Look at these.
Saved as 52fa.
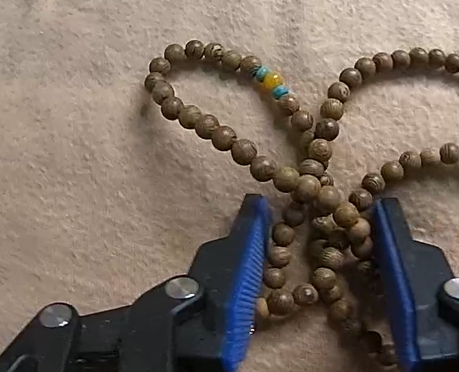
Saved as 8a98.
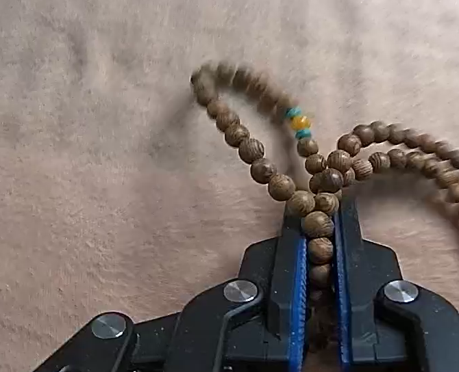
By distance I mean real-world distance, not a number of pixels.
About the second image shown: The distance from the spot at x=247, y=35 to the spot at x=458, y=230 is 4 in.
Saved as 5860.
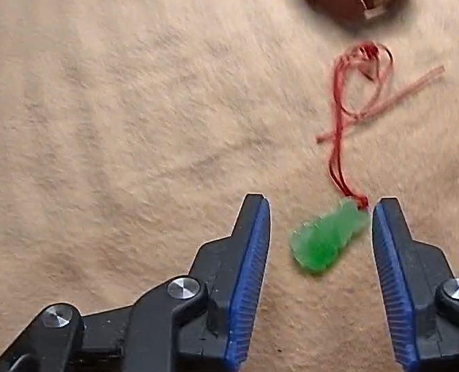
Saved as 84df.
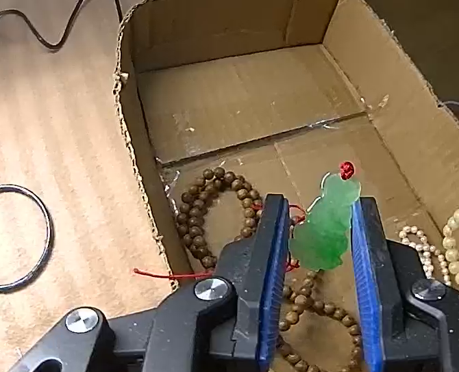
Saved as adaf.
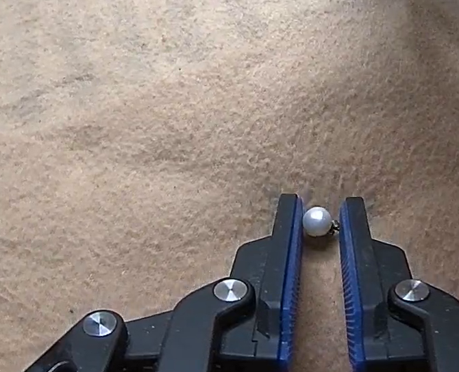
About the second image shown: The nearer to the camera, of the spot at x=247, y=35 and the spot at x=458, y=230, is the spot at x=458, y=230.
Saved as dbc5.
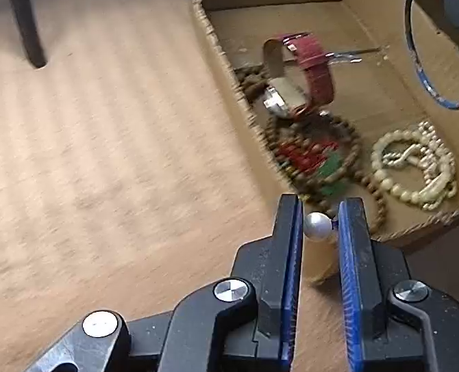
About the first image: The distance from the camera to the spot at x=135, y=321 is 3 in.
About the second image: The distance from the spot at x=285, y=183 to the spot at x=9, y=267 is 4 in.
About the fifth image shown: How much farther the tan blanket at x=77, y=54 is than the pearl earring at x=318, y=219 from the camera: 1 in.
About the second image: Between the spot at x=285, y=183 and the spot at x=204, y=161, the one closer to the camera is the spot at x=285, y=183.
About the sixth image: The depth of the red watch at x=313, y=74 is 10 in.
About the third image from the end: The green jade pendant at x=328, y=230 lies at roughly 5 in from the camera.
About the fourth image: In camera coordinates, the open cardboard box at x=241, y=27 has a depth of 12 in.
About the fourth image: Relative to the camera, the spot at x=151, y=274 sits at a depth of 9 in.
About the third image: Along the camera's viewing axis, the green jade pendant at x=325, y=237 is 6 in out.
